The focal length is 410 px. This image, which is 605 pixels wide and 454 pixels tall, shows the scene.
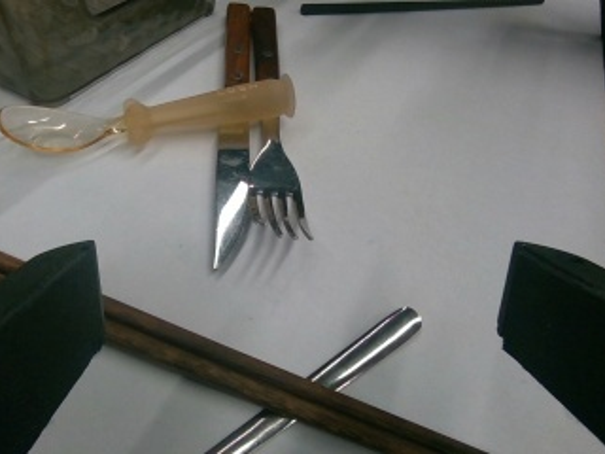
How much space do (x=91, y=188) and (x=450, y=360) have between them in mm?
152

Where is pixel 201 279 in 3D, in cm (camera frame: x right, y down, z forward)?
(-3.7, 1.9, 14.6)

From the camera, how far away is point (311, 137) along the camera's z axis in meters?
0.21

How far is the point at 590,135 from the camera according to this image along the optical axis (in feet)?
0.84

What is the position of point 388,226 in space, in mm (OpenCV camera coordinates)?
(36, 0, 180)

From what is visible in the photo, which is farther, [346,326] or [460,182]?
[460,182]

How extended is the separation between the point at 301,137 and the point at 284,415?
0.439 feet

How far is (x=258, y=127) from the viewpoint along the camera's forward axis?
0.20 metres

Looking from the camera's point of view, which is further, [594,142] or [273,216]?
[594,142]

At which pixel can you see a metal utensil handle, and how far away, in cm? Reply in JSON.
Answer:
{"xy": [335, 366], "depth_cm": 13.4}

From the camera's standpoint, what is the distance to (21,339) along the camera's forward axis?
5.7cm

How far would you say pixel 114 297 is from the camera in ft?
0.44

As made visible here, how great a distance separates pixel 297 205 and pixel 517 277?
0.341ft

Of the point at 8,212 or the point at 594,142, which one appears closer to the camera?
the point at 8,212

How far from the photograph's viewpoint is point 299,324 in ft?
0.47

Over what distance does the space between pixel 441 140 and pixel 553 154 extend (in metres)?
0.06

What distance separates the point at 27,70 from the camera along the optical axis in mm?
172

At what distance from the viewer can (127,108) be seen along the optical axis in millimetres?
176

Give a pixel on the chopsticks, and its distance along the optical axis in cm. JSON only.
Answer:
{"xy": [174, 345], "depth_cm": 12.5}
